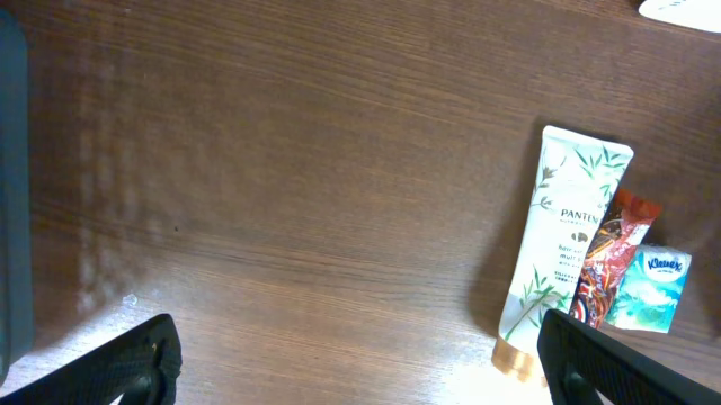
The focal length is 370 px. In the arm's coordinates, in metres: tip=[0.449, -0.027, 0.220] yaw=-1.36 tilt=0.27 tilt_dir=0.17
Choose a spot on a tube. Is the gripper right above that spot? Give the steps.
Tube: pixel (584, 162)
Spot straight below the gripper: (358, 192)
Offset right in the picture ~ 0.184 m
Offset up in the picture ~ 0.029 m
Picture right, in the arm's axes = (cos(yaw), sin(yaw)) = (cos(-1.36), sin(-1.36)) = (0.209, -0.978)
Picture up, in the arm's axes = (-sin(yaw), cos(yaw)) = (0.978, 0.209)
Move = offset right * picture right + offset up * picture up = 0.184 * (0.209, -0.978) + 0.029 * (0.978, 0.209) = (0.067, -0.174) m
Target = tip + move = (0.449, -0.027) + (0.067, -0.174) = (0.516, -0.201) m
Distance to move = sqrt(0.067**2 + (-0.174)**2) = 0.186 m
Lined up (within 0.02 m)? 0.186 >= 0.02, so no
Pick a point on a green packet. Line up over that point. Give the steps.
Green packet: pixel (642, 311)
Spot straight below the gripper: (358, 192)
Offset right in the picture ~ 0.249 m
Offset up in the picture ~ -0.099 m
Picture right, in the arm's axes = (cos(yaw), sin(yaw)) = (cos(-1.36), sin(-1.36)) = (0.209, -0.978)
Picture up, in the arm's axes = (-sin(yaw), cos(yaw)) = (0.978, 0.209)
Move = offset right * picture right + offset up * picture up = 0.249 * (0.209, -0.978) + (-0.099) * (0.978, 0.209) = (-0.045, -0.264) m
Target = tip + move = (0.449, -0.027) + (-0.045, -0.264) = (0.404, -0.291) m
Distance to move = sqrt((-0.045)**2 + (-0.264)**2) = 0.268 m
Lined up already (within 0.02 m)? 0.268 >= 0.02, so no
